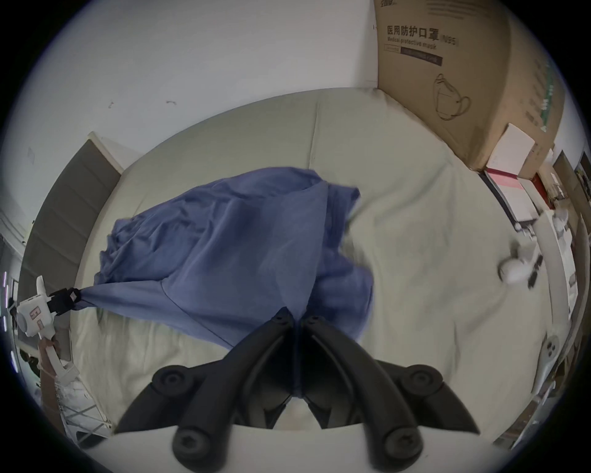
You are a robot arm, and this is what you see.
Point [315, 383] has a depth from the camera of 72 millimetres.
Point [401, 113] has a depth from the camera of 376 millimetres.
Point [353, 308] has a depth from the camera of 165 millimetres.
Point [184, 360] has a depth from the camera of 168 millimetres.
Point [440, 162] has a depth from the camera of 256 millimetres.
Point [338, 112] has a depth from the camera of 398 millimetres.
